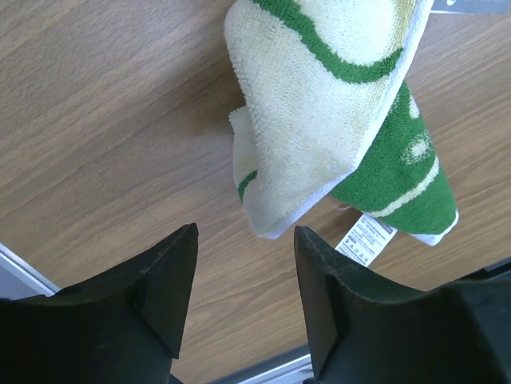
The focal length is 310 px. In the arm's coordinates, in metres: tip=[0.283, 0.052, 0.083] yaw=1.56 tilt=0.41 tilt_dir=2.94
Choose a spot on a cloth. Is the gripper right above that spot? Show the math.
Cloth: at (325, 124)
Going straight down, the gripper lands at: (244, 219)
Error right in the picture ≈ 0.034 m
Error up in the picture ≈ 0.050 m
Picture right, in the arm's axes = (cos(yaw), sin(yaw)) = (cos(1.56), sin(1.56)) = (0.011, 1.000)
Picture up, in the arm's axes = (-sin(yaw), cos(yaw)) = (-1.000, 0.011)
Move = error right × picture right + error up × picture up = 0.034 × (0.011, 1.000) + 0.050 × (-1.000, 0.011) = (-0.050, 0.035) m
New position = tip + move = (0.283, 0.052) + (-0.050, 0.035) = (0.233, 0.087) m
Distance to move = √((-0.050)² + 0.035²) = 0.061 m
Lined up (within 0.02 m)? 0.061 ≥ 0.02, so no
